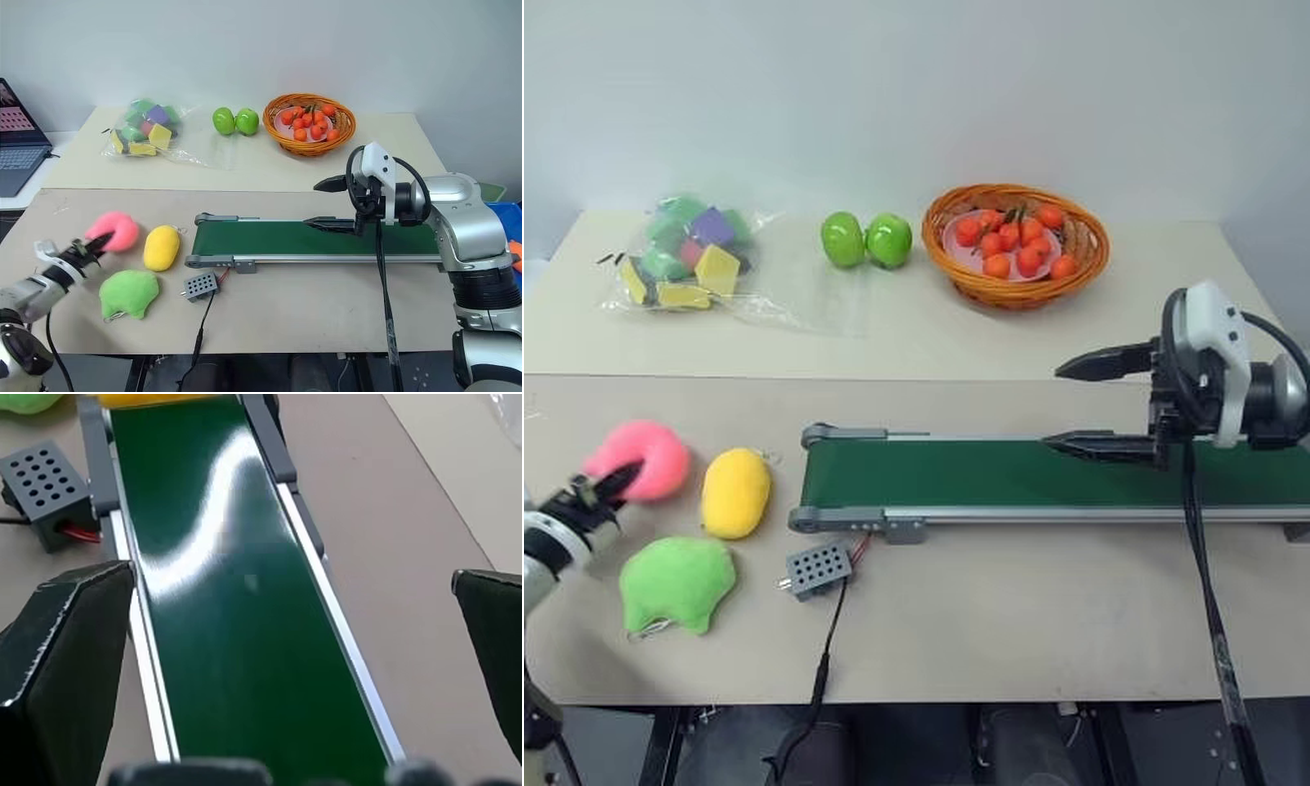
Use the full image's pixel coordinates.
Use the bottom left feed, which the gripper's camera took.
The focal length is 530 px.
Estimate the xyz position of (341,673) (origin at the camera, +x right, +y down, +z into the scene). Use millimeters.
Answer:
(34, 35, 224)

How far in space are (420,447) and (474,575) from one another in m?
0.315

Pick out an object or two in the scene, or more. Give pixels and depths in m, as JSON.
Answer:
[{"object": "belt", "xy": [226, 578], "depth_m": 0.246}]

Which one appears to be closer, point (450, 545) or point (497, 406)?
point (450, 545)

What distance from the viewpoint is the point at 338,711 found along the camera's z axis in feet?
0.705

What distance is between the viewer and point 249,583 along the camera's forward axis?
0.246 metres

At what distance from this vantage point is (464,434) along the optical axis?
395 mm

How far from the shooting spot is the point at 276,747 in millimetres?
205

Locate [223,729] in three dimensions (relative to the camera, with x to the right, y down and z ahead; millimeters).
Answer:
(-14, 53, 206)

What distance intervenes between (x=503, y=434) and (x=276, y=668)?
29.4 centimetres

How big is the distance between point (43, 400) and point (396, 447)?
0.841 ft

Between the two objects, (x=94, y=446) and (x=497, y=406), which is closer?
(x=94, y=446)

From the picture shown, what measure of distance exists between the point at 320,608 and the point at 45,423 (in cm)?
25.4

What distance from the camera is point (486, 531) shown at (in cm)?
34.6

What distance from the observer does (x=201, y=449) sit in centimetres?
29.1

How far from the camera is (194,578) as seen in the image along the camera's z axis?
244 mm

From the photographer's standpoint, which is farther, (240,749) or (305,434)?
(305,434)

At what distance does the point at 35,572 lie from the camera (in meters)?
0.307
